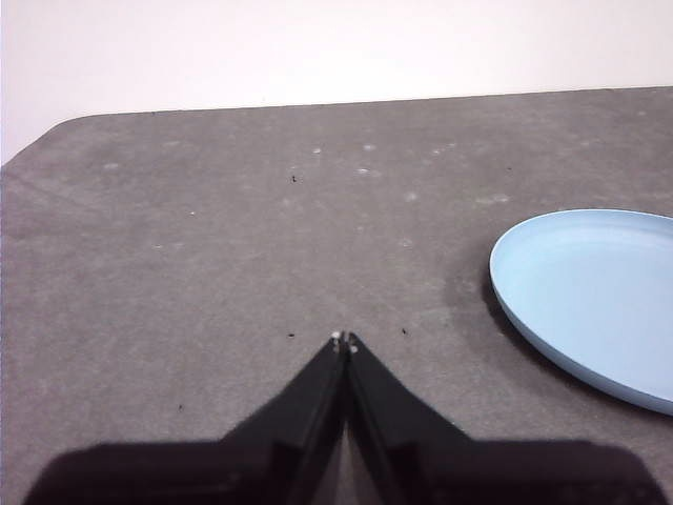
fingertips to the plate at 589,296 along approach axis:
18.3 cm
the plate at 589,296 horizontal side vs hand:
right
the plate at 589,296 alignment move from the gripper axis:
right: 16.8 cm, down: 7.1 cm
